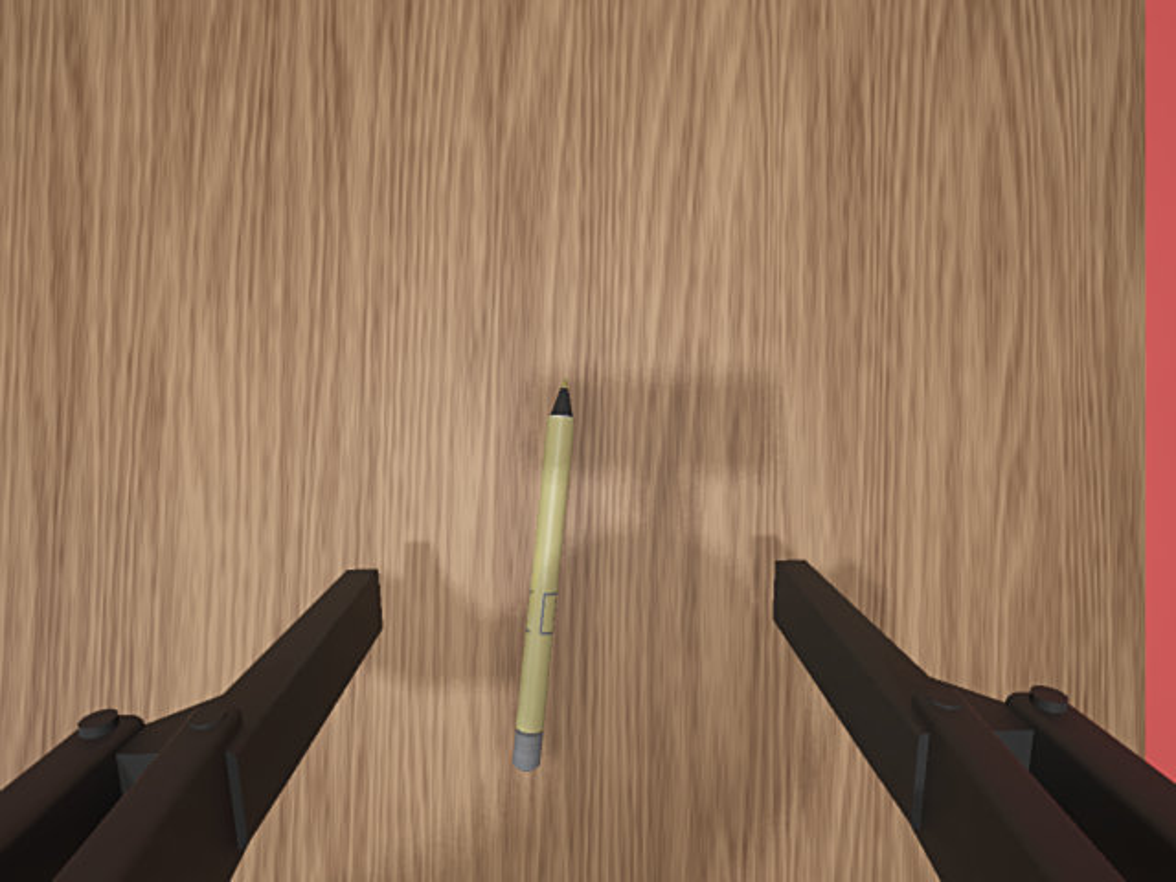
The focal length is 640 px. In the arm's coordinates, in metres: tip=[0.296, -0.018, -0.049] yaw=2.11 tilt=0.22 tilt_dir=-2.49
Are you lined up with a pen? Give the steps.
Pen: at (544, 583)
Going straight down, the gripper lands at: (581, 568)
Gap right in the picture ≈ -0.010 m
Gap up in the picture ≈ -0.003 m
Picture right, in the arm's axes = (cos(yaw), sin(yaw)) = (cos(2.11), sin(2.11)) = (-0.513, 0.858)
Picture up, in the arm's axes = (-sin(yaw), cos(yaw)) = (-0.858, -0.513)
Move = gap right * picture right + gap up * picture up = -0.010 * (-0.513, 0.858) + (-0.003) * (-0.858, -0.513) = (0.008, -0.007) m
Target = tip + move = (0.296, -0.018) + (0.008, -0.007) = (0.304, -0.025) m
Length of the move = sqrt(0.008^2 + (-0.007)^2) = 0.011 m
Lined up (within 0.02 m)? 0.011 < 0.02, so yes
